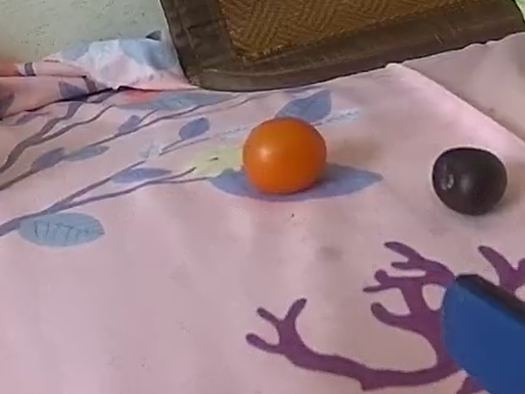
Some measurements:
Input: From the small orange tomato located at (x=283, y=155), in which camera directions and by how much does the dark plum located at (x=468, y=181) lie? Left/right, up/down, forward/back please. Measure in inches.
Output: Right 2 in, down 0 in, back 2 in.
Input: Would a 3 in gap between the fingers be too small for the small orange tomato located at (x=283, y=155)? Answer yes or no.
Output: No.
